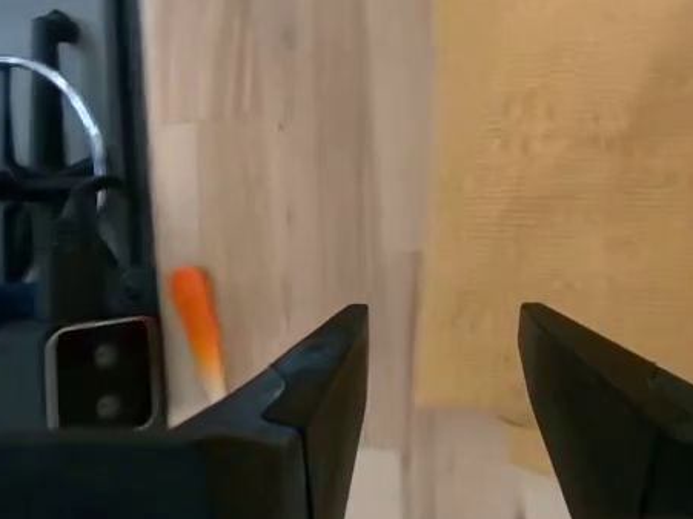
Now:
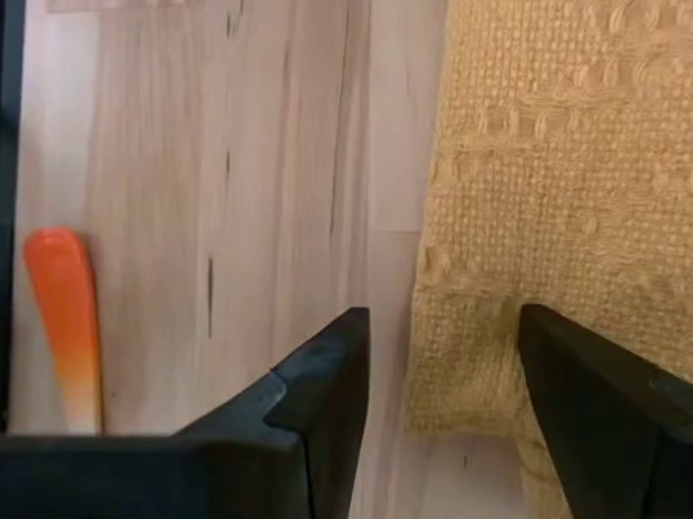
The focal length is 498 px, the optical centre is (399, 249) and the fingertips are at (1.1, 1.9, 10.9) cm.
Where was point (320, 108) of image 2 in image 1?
[344, 176]
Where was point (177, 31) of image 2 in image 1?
[247, 131]
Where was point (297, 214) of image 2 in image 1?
[336, 246]
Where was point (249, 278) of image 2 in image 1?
[310, 289]
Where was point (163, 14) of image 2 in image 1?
[236, 121]
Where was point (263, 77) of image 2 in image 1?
[305, 158]
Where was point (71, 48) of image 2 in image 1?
[180, 147]
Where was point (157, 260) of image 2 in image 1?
[250, 282]
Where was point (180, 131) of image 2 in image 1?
[256, 197]
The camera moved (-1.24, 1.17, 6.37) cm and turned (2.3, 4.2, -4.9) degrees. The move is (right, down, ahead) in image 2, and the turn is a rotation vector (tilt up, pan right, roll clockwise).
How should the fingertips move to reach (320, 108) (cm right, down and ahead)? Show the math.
Match in image 1: (344, 176)
Lens distortion: small
With the camera's turn undone = (344, 176) rotated by (-2.3, -4.2, 4.9) degrees = (313, 190)
Disparity in y = 190 − 108 = 82 px
Pixels from centre = 190 − 249 = -59 px
Depth = (focal length × move down − pixels from centre × move ahead) ÷ disparity = (498 × 1.17 − (-59) × 6.37) ÷ 82 = (582.66 − (-375.83)) ÷ 82 = 958.49 ÷ 82 = 11.7 cm
Right of the camera = (x − centre x) × depth ÷ focal length = (320 − 399) × 11.7 ÷ 498 = -1.9 cm
Down from the camera = (y − centre y) × depth ÷ focal length = (108 − 249) × 11.7 ÷ 498 = -3.3 cm
Offset = (right, down, depth) − fingertips = (-1.9, -3.3, 11.7) − (1.1, 1.9, 10.9) = (-3.0, -5.2, 0.8) cm
Between the fingers? no
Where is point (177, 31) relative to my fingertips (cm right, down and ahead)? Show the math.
Match in image 1: (247, 131)
Lens distortion: small
With the camera's turn undone = (247, 131) rotated by (-2.3, -4.2, 4.9) degrees = (218, 135)
Disparity in y = 135 − 31 = 104 px
Pixels from centre = 135 − 249 = -114 px
Depth = (focal length × move down − pixels from centre × move ahead) ÷ disparity = (498 × 1.17 − (-114) × 6.37) ÷ 104 = (582.66 − (-726.18)) ÷ 104 = 1308.84 ÷ 104 = 12.6 cm
Right of the camera = (x − centre x) × depth ÷ focal length = (177 − 399) × 12.6 ÷ 498 = -5.6 cm
Down from the camera = (y − centre y) × depth ÷ focal length = (31 − 249) × 12.6 ÷ 498 = -5.5 cm
Offset = (right, down, depth) − fingertips = (-5.6, -5.5, 12.6) − (1.1, 1.9, 10.9) = (-6.7, -7.4, 1.7) cm
Between the fingers? no
